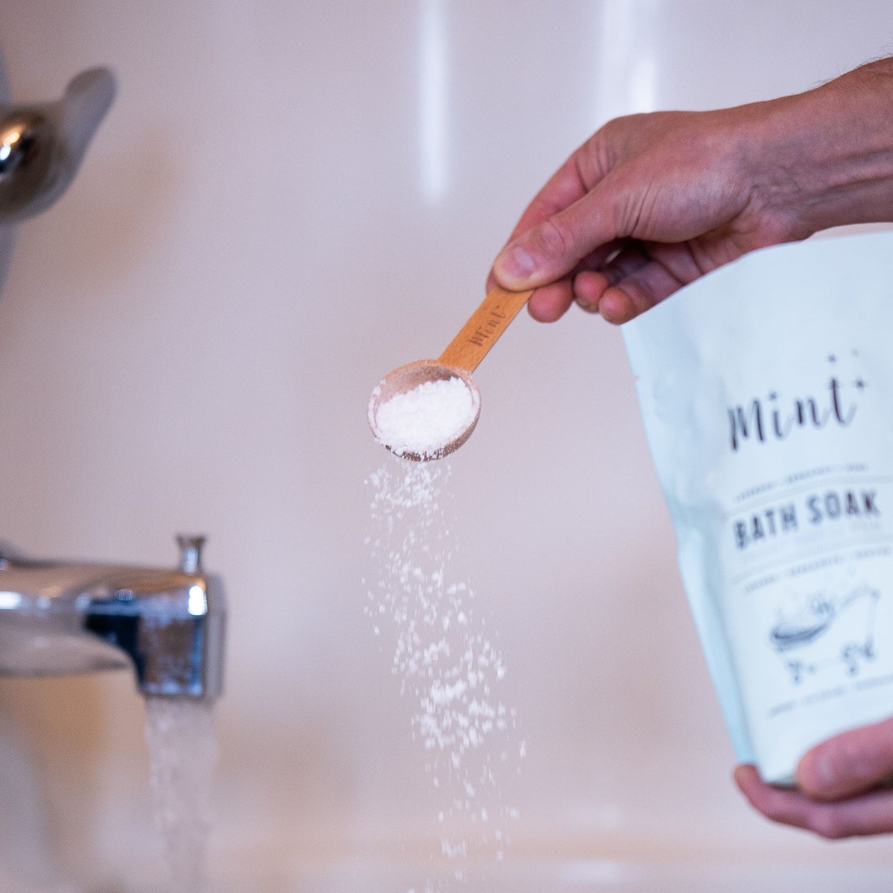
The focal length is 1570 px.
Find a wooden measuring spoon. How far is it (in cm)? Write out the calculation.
Location: (453, 364)
Endpoints: (382, 443), (530, 289)
Size in the image = √((530 - 382)² + (443 - 289)²) = 214 px
Physical size ≈ 6.2 cm
Depth = focal length × physical size / size in the image = 1570 × 6.2 / 214 = 45.5 cm
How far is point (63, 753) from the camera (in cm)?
58.1
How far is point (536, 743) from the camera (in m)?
0.578
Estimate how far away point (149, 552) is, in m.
0.593
